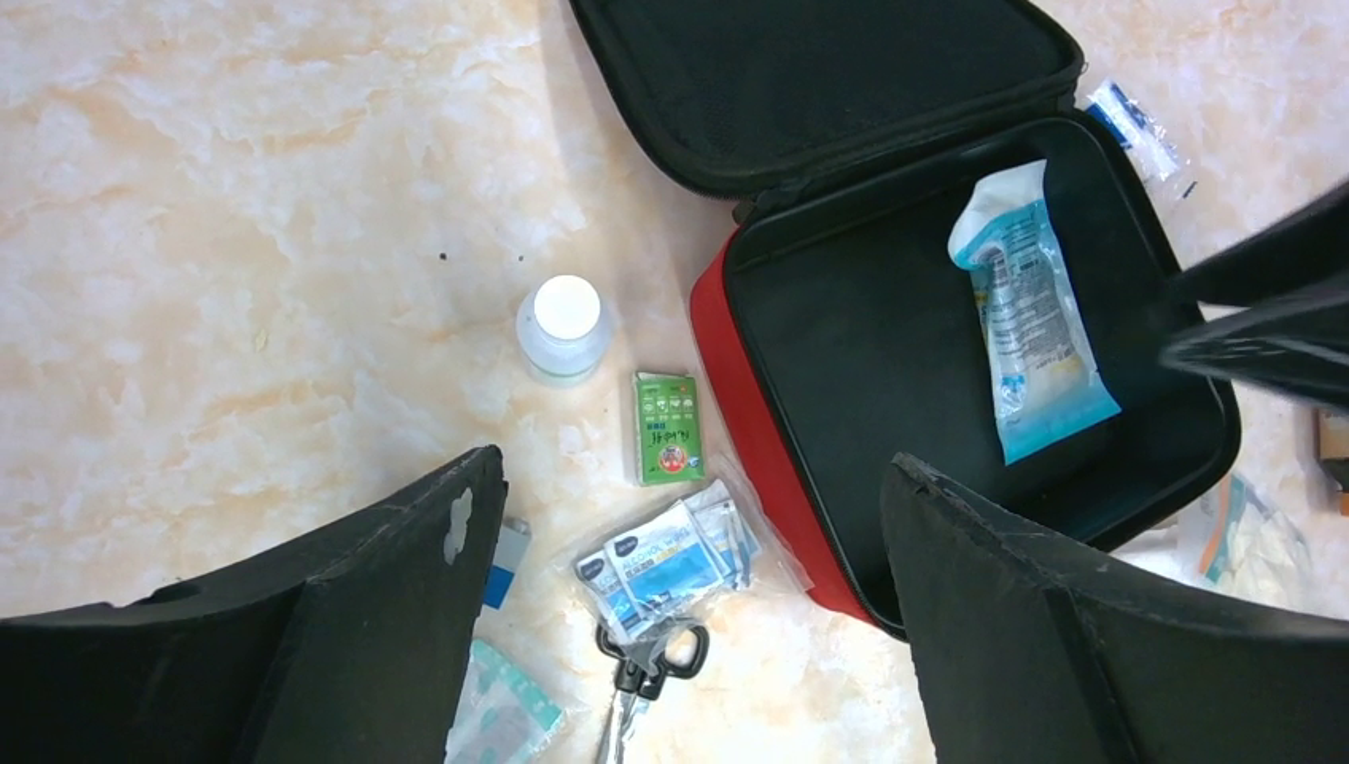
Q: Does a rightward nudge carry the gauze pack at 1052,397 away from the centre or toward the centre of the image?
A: Away from the centre.
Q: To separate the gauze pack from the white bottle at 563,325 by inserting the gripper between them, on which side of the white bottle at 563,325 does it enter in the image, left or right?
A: Right.
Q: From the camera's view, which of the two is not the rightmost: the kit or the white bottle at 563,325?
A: The white bottle.
